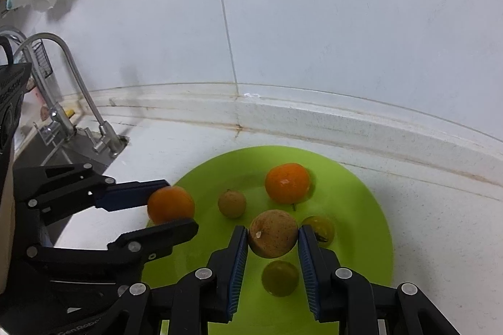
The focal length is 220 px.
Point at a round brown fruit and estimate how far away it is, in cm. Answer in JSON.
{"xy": [274, 228], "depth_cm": 11.2}
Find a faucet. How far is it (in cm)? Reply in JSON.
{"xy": [109, 139], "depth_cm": 29.8}
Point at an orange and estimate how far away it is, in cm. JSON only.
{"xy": [171, 202], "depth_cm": 14.0}
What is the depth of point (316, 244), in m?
0.098
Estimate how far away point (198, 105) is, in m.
0.298
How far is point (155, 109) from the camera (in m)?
0.334
